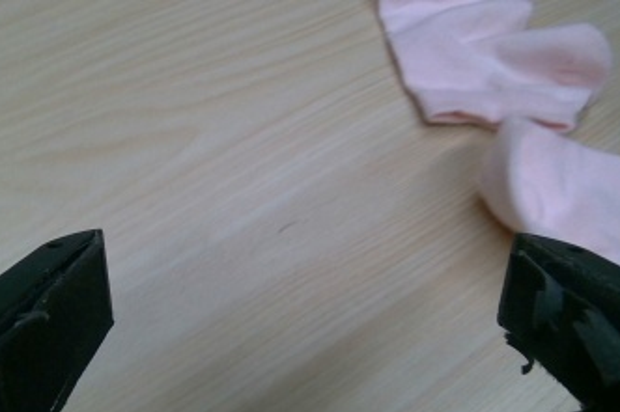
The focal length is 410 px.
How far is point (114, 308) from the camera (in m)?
0.139
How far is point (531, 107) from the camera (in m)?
0.190
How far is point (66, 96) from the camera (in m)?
0.181
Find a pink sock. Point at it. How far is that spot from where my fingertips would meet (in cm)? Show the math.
Where the fingertips would meet: pixel (301, 250), depth: about 11.4 cm
Pink sock: pixel (488, 69), depth: about 20.4 cm
Ahead = object depth - fingertip depth = 20.4 - 11.4 = 9.0 cm
Right of the fingertips: about 10.3 cm
Down from the fingertips: about -8.6 cm
Total distance = sqrt(ahead^2 + right^2 + down^2) = sqrt(9.0^2 + 10.3^2 + (-8.6)^2) = 16.2 cm
